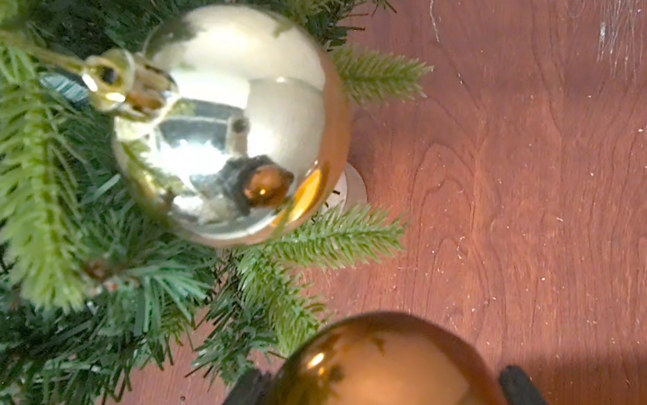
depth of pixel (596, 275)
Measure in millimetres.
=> about 305 mm
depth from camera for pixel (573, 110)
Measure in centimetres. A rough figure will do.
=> about 32 cm
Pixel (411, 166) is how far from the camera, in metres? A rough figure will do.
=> about 0.37 m
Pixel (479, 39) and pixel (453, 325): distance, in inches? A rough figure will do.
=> about 9 in
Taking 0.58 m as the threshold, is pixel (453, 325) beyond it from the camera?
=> no
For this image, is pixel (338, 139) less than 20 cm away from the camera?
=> yes
